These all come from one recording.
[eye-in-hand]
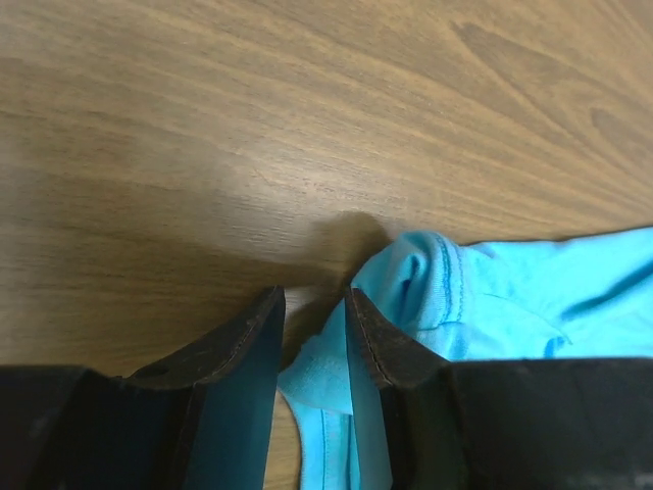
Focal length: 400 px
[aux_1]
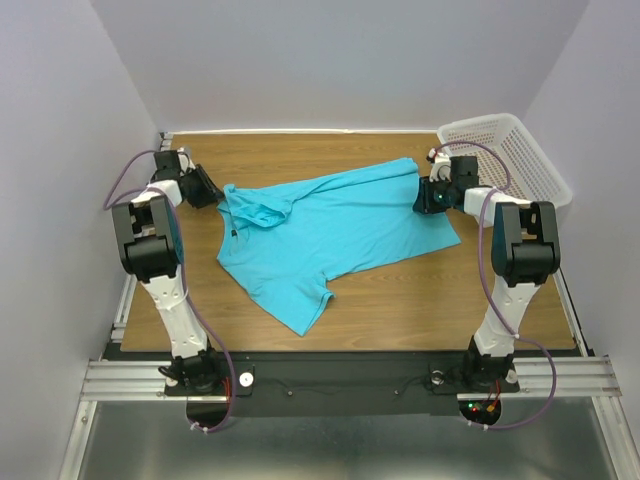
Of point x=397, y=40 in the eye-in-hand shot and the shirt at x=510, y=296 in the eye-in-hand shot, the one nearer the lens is point x=397, y=40 in the eye-in-hand shot.
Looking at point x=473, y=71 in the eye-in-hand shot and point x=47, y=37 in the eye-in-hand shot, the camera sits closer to point x=47, y=37 in the eye-in-hand shot.
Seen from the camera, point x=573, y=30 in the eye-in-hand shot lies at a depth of 0.20 meters.
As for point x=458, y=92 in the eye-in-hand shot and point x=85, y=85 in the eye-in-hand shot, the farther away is point x=458, y=92 in the eye-in-hand shot.
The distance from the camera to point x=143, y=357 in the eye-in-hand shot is 0.13 meters.
